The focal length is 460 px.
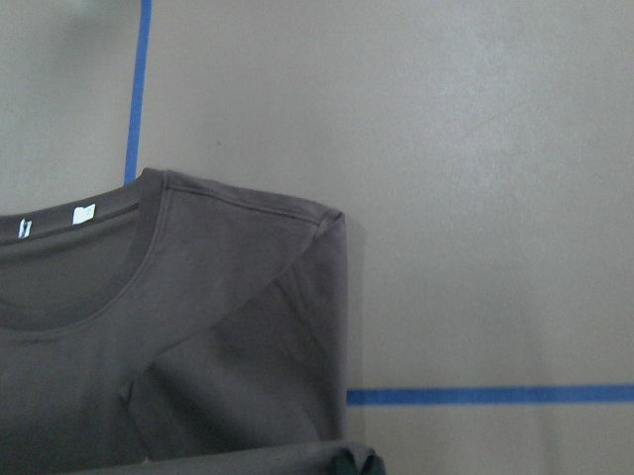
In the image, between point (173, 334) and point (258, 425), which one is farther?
point (173, 334)

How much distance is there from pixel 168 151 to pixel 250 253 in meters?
0.113

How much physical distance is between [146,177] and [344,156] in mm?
156

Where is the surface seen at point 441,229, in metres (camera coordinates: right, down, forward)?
(0.082, -0.005, 0.306)

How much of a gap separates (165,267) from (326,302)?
123 millimetres

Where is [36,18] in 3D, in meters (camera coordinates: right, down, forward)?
(-0.267, -0.207, 0.432)

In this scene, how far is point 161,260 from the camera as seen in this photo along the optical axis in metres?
0.336

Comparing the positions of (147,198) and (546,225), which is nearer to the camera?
(546,225)

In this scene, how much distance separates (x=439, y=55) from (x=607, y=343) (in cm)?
22.6

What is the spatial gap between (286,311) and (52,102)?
0.286 meters

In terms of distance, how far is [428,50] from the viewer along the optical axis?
1.132ft

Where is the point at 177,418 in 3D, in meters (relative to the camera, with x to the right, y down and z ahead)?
(-0.093, 0.120, 0.302)

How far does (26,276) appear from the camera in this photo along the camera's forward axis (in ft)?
1.160

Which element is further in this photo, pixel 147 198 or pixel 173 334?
pixel 147 198

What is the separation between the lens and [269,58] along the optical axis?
369 mm

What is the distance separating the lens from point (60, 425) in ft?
1.037

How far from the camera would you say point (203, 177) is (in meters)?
0.350

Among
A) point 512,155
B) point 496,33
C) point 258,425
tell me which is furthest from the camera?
point 496,33

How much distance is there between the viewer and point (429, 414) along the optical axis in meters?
0.276

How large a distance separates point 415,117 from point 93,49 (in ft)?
0.958

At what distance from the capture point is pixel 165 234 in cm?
34.2

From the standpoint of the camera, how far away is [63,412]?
1.044ft

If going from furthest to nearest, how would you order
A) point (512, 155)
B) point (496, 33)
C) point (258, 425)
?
point (496, 33), point (512, 155), point (258, 425)
